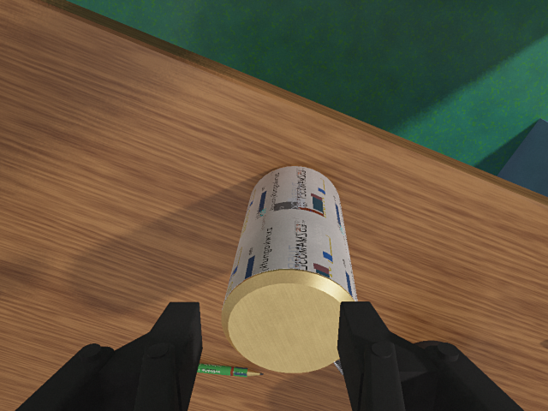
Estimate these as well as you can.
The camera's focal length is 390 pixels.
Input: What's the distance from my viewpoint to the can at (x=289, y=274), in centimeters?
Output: It's roughly 16.8 cm from the lens.
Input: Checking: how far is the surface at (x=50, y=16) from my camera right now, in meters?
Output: That's 0.235 m.
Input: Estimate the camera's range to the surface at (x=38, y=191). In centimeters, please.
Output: 29.6 cm or so.
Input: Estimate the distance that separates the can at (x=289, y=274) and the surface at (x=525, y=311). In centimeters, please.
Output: Approximately 26.0 cm.
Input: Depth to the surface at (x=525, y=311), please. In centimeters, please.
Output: Its depth is about 32.2 cm.
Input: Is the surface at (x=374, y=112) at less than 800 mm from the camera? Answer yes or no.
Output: No.
